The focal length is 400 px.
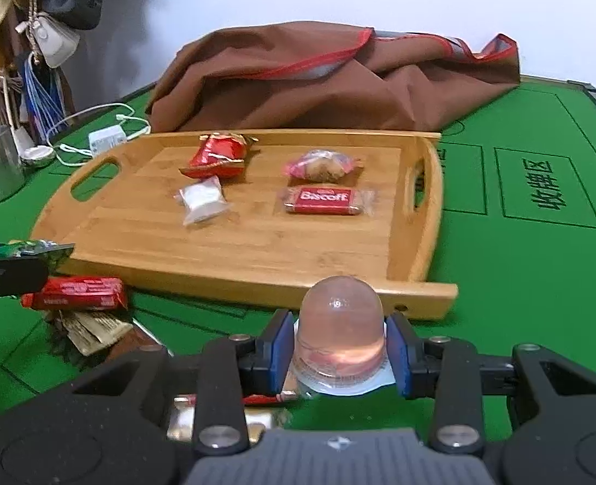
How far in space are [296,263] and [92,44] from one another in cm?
118.7

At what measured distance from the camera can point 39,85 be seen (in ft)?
2.545

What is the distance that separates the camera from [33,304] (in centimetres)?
24.0

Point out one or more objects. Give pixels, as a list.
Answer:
- clear domed jelly cup (340, 329)

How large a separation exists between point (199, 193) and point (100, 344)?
157 millimetres

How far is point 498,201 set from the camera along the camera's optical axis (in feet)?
1.105

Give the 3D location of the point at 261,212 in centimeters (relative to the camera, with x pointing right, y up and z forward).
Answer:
(-3.1, 2.5, 34.0)

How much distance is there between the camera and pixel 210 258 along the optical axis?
11.64 inches

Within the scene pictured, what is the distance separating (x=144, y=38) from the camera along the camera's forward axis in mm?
979

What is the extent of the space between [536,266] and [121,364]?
279 millimetres

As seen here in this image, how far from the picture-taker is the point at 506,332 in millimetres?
220

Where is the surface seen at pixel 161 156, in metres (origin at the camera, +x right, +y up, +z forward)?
(-0.168, 0.103, 0.473)

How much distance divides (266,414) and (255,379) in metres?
0.100

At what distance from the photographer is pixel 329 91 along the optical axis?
41.5cm

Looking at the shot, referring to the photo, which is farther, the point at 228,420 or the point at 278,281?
the point at 278,281

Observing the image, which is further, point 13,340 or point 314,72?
point 314,72

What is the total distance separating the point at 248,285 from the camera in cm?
24.6

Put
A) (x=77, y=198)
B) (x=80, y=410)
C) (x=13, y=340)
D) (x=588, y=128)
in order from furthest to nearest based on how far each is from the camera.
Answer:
(x=588, y=128), (x=77, y=198), (x=13, y=340), (x=80, y=410)
